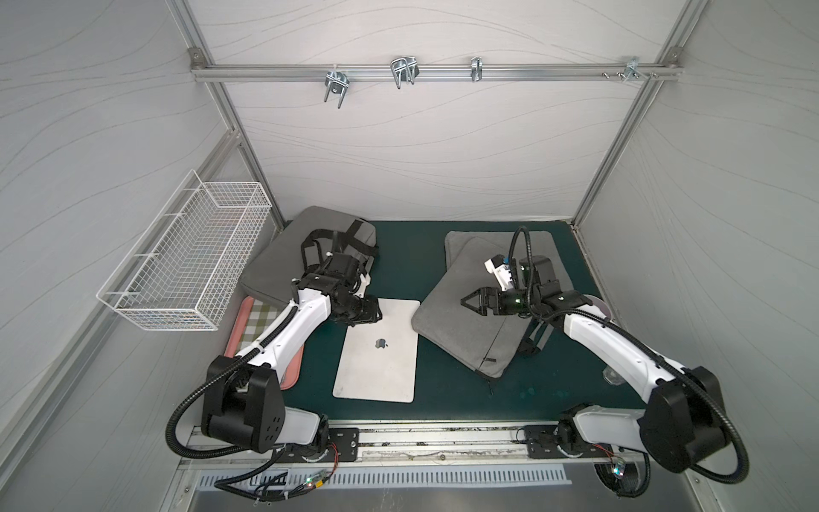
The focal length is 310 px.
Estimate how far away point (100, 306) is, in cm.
54.2
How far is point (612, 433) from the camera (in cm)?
56.2
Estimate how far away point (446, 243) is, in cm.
114.6
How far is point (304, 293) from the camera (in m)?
0.578
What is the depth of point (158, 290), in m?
0.640
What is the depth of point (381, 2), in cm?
72.4
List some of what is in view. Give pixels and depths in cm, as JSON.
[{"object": "metal hook small", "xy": [476, 72], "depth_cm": 79.7}, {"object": "white wire basket", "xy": [184, 272], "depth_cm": 69.7}, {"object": "aluminium crossbar", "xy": [200, 71], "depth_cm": 77.9}]
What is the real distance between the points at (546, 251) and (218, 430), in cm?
103.4
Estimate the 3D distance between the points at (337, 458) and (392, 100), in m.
0.937
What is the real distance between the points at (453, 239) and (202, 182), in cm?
76.9
